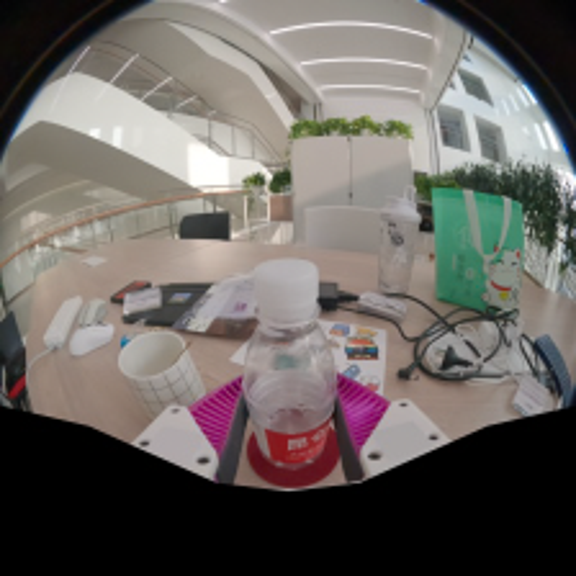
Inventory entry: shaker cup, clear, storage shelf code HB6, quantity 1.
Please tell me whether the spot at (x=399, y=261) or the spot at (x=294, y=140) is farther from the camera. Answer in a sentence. I'd go with the spot at (x=294, y=140).
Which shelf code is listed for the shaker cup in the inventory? The shelf code listed for the shaker cup is HB6.
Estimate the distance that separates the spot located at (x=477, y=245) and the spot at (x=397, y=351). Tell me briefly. Around 279 mm, point to point.
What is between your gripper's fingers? A clear plastic bottle
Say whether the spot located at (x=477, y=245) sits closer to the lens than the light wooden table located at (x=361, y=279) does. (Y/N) Y
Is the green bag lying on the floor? No, the green bag is standing on the table.
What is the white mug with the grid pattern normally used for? Drinking hot beverages
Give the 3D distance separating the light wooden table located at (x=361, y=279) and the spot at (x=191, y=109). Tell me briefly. Just about 5205 mm.
